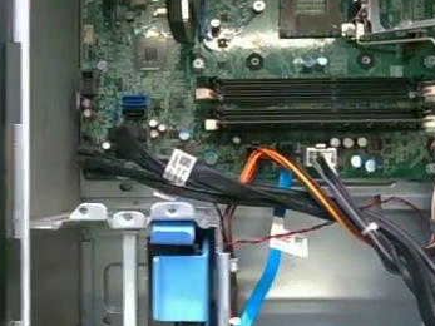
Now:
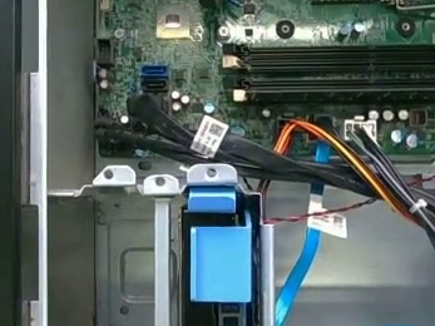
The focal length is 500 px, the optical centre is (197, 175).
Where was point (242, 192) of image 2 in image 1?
[199, 226]
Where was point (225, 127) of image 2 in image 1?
[193, 159]
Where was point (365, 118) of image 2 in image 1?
[326, 145]
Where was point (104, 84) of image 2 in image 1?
[88, 113]
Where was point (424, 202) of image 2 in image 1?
[375, 225]
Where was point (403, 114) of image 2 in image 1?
[361, 141]
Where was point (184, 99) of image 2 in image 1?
[161, 127]
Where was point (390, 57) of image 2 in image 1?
[351, 88]
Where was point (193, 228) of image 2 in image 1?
[156, 258]
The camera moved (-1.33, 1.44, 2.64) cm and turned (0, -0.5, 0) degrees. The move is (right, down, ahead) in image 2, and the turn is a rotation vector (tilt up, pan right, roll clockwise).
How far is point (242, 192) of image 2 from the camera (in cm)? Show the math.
In image 1: (199, 226)
Lens distortion: small
With the camera's turn undone = (199, 226) rotated by (0, 0.5, 0) degrees = (203, 226)
Disparity in x = 203 − 242 = -39 px
Pixels from centre = 203 − 197 = 6 px
Depth = (focal length × move right − pixels from centre × move ahead) ÷ disparity = (500 × (-1.33) − 6 × 2.64) ÷ (-39) = (-665 − 15.84) ÷ (-39) = -680.84 ÷ (-39) = 17.5 cm
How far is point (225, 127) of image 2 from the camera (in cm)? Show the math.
In image 1: (193, 159)
Lens distortion: small
With the camera's turn undone = (193, 159) rotated by (0, 0.5, 0) degrees = (197, 159)
Disparity in y = 159 − 127 = 32 px
Pixels from centre = 159 − 175 = -16 px
Depth = (focal length × move down − pixels from centre × move ahead) ÷ disparity = (500 × 1.44 − (-16) × 2.64) ÷ 32 = (720 − (-42.24)) ÷ 32 = 762.24 ÷ 32 = 23.8 cm
